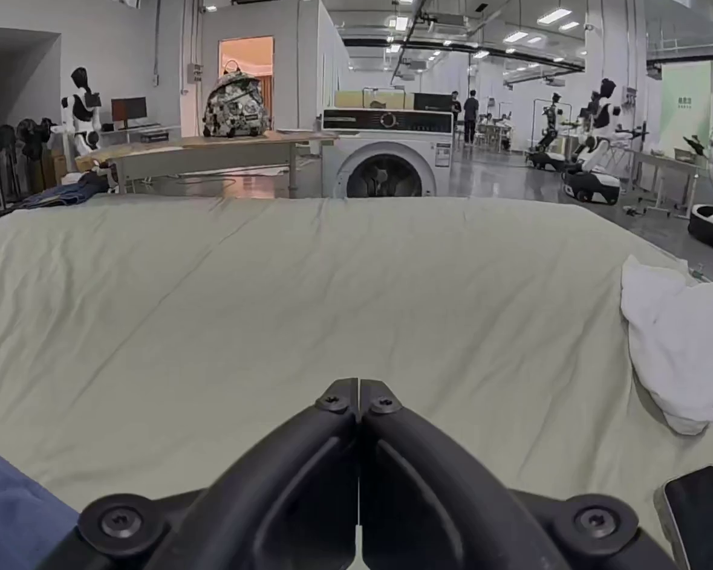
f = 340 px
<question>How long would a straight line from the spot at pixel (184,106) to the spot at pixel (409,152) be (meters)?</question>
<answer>5.603 meters.</answer>
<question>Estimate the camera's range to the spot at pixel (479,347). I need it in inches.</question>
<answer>15.2 inches.</answer>
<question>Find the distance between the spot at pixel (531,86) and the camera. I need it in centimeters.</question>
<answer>599.7 centimeters.</answer>
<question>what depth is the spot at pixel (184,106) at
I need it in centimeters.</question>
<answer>510.0 centimeters.</answer>
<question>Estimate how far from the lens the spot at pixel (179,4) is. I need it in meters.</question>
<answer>4.128 meters.</answer>
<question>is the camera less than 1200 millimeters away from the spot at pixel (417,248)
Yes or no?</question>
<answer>Yes.</answer>
